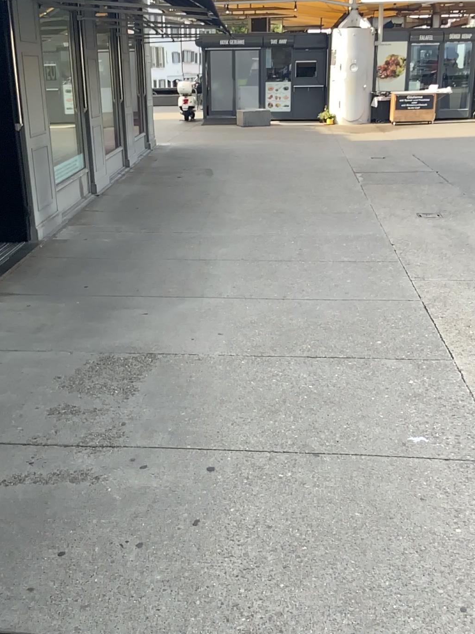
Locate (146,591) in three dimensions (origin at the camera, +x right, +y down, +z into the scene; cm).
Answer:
(-29, 86, 232)

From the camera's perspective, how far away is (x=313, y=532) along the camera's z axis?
2640mm

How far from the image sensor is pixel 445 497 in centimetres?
285

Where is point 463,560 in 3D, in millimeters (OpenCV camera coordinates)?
(752, 809, 2479)

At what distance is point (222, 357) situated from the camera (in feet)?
13.9

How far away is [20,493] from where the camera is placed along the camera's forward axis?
113 inches

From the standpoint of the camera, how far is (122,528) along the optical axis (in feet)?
8.69

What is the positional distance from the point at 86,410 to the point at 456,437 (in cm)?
174

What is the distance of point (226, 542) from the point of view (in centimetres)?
257

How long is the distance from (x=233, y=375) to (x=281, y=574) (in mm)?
1688

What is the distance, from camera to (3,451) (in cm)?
321

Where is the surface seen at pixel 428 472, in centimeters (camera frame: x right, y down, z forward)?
(78, 63, 303)

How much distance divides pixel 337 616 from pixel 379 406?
1540 millimetres

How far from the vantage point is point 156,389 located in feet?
12.6

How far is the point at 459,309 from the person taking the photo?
16.4ft

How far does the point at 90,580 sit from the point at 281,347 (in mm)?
2222
